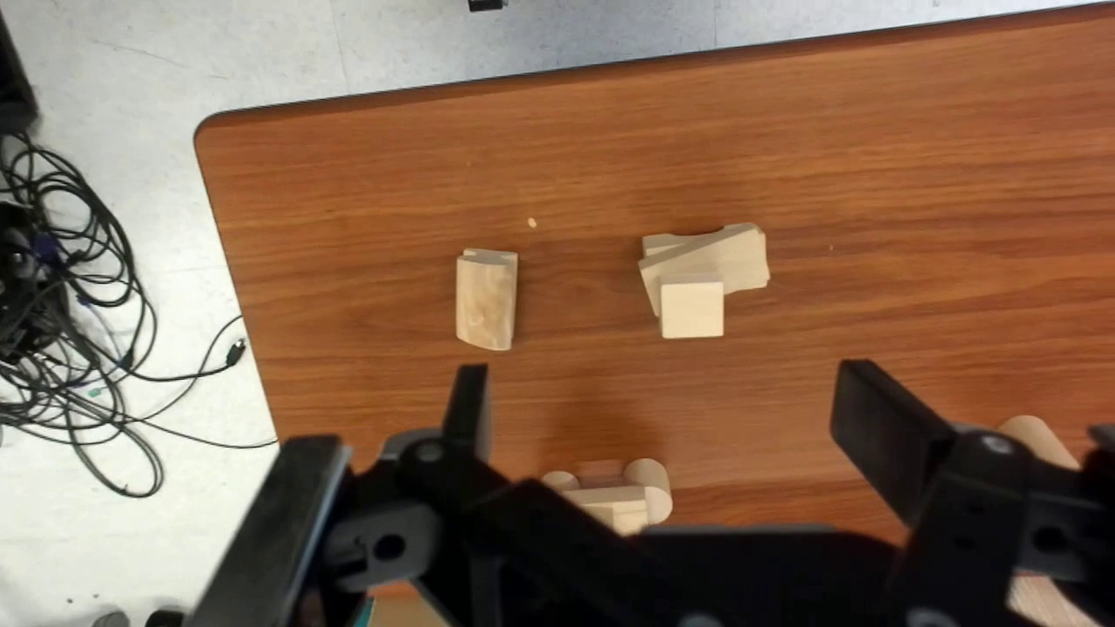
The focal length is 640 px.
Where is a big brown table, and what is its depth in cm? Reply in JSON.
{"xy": [915, 201], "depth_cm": 35.9}
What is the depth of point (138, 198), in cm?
122.7
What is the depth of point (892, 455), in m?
0.135
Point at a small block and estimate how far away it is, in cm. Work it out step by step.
Location: (692, 309)
Opposite edges: (689, 275), (692, 338)
Apparent size = √((692 − 689)² + (338 − 275)²) = 63 px
Real size ≈ 3.5 cm
Distance = focal length × real size / apparent size = 640 × 3.5 / 63 = 35.6 cm
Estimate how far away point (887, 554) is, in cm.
9.1
